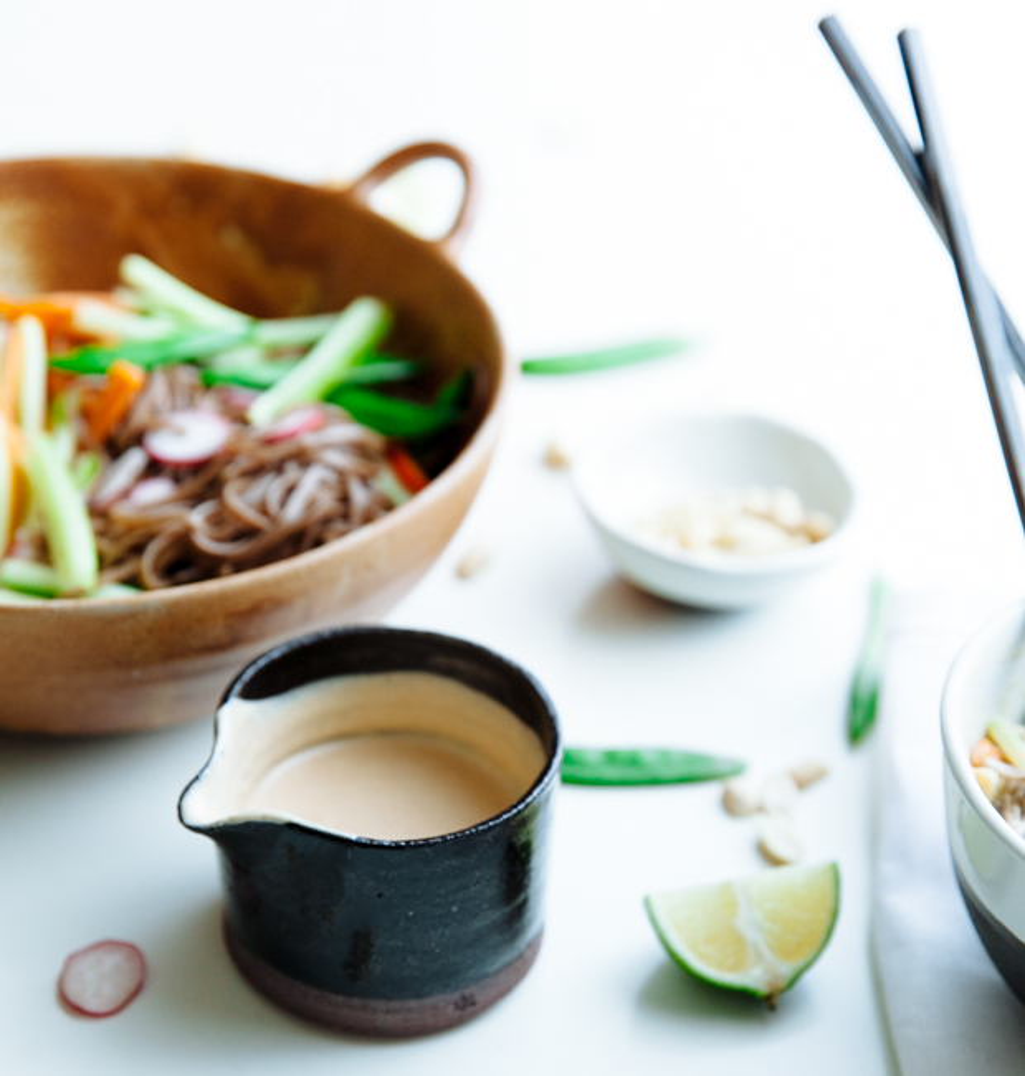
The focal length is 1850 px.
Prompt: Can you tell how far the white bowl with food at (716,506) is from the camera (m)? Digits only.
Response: 0.629

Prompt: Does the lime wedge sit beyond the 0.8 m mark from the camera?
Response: no

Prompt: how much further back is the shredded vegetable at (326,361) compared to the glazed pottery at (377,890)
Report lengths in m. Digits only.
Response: 0.189

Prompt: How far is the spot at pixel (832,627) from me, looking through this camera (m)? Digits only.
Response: 0.618

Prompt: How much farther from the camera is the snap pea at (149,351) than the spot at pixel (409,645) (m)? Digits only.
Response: 0.122

